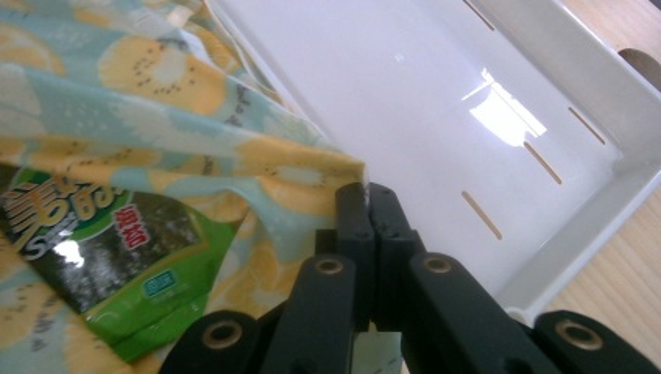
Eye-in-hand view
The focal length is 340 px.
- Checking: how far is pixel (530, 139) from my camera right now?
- approximately 237 millimetres
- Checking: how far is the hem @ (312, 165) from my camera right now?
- approximately 132 millimetres
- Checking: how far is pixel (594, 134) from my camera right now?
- approximately 246 millimetres
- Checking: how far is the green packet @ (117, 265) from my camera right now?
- approximately 135 millimetres
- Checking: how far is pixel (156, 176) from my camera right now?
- approximately 138 millimetres
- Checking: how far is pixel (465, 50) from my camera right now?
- approximately 257 millimetres
